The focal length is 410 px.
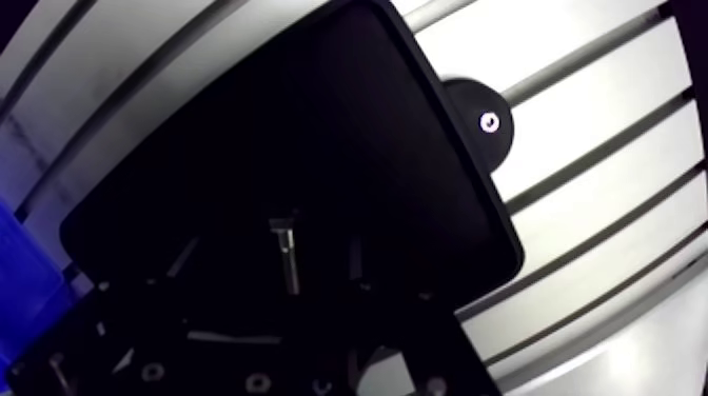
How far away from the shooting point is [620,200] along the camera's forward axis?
18.7 cm

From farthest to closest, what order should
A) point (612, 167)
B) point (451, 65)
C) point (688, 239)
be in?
1. point (688, 239)
2. point (612, 167)
3. point (451, 65)

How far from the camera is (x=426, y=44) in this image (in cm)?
15.5

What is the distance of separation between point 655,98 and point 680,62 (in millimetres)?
28

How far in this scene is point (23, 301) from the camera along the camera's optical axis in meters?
0.170

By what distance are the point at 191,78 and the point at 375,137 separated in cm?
8.5

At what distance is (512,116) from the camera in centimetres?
15.9

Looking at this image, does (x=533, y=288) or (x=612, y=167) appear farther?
(x=533, y=288)

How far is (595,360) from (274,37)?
279 millimetres

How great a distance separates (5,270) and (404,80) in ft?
0.774

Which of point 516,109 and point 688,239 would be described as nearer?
point 516,109

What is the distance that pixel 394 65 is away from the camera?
155mm

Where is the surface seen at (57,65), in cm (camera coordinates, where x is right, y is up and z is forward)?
(-14.5, 7.1, 15.3)

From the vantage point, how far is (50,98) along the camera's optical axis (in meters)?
0.160

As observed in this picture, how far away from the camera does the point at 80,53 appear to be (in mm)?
151

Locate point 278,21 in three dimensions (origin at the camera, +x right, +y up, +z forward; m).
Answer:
(-0.029, 0.076, 0.150)

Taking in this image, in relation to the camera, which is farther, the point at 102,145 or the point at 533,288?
the point at 533,288

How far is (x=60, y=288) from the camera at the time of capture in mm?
201

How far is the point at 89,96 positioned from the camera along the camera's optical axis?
0.161 metres

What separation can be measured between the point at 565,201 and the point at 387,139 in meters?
0.101

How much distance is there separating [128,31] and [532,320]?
26.8cm

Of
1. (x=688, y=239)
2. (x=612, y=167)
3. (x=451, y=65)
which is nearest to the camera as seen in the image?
(x=451, y=65)

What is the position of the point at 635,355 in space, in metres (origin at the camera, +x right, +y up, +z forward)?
(0.213, -0.109, 0.230)
